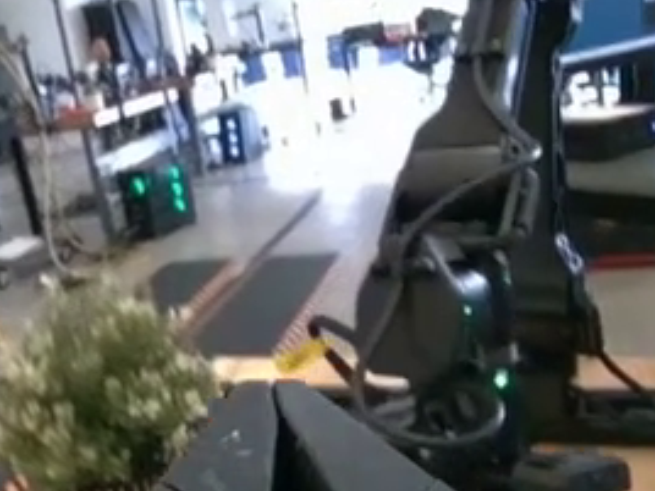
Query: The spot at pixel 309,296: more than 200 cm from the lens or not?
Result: Yes
